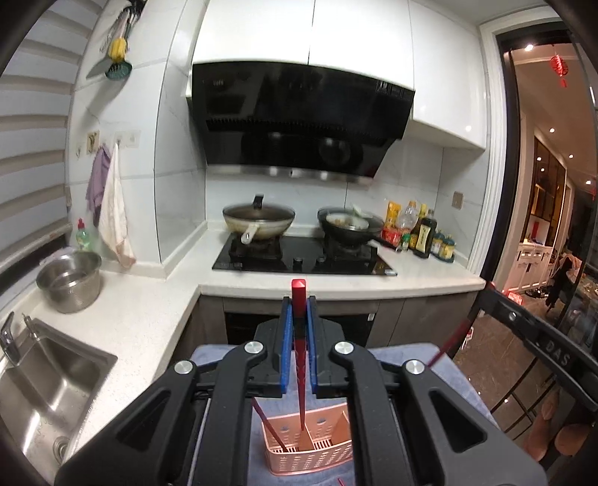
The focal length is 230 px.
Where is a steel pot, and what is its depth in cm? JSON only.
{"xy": [256, 220], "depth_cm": 90.6}
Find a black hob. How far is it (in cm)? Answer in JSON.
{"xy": [283, 254], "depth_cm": 102.9}
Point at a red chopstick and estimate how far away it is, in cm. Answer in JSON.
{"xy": [273, 431], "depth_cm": 24.1}
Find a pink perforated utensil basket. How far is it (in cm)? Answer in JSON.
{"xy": [327, 422], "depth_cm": 28.4}
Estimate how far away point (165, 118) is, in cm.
58.6
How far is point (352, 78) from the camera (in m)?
0.70
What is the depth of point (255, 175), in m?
1.20
